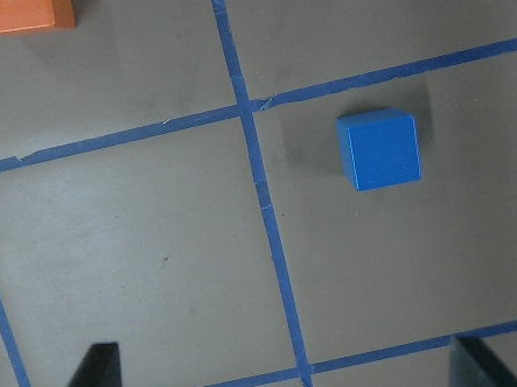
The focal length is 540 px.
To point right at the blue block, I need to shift 8.5cm to the right and 4.4cm up.
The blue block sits 38.8cm from the camera.
